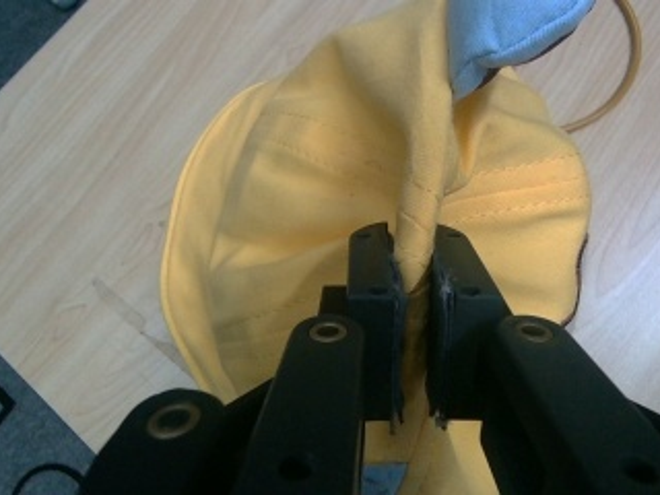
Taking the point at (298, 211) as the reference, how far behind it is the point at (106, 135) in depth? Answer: approximately 0.214 m
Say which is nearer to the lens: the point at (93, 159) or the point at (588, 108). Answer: the point at (588, 108)
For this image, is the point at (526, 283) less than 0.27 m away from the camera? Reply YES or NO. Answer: YES
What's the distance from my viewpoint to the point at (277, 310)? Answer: approximately 0.142 m
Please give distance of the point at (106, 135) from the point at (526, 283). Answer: approximately 0.347 m
